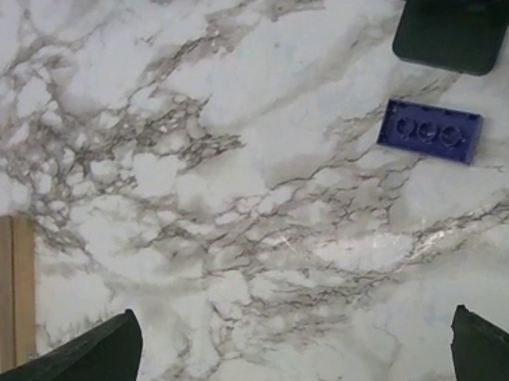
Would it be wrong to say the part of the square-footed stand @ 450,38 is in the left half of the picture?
yes
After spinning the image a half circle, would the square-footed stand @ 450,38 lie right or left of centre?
left
